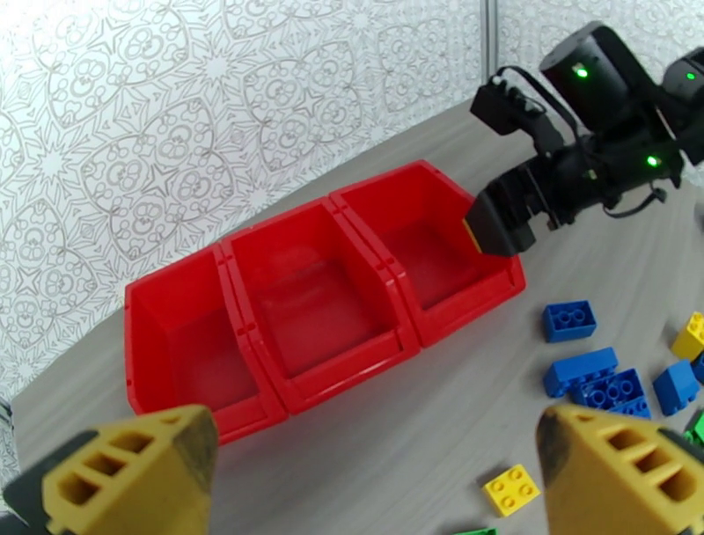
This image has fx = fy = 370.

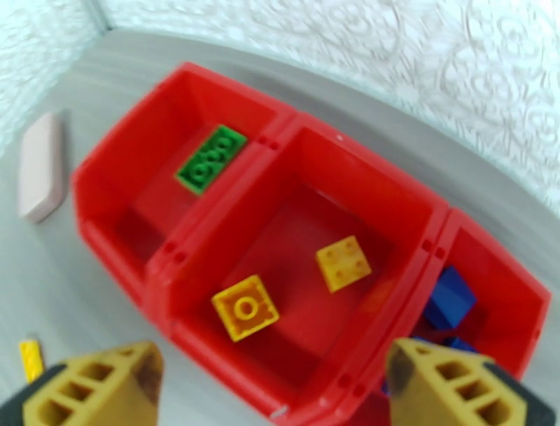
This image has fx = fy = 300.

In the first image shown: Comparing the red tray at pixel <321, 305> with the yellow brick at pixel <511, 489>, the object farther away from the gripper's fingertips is the red tray.
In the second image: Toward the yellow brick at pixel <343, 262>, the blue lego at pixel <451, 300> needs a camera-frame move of 8.1 centimetres left, 2.9 centimetres up and 3.0 centimetres forward.
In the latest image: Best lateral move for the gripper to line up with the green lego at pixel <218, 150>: left.
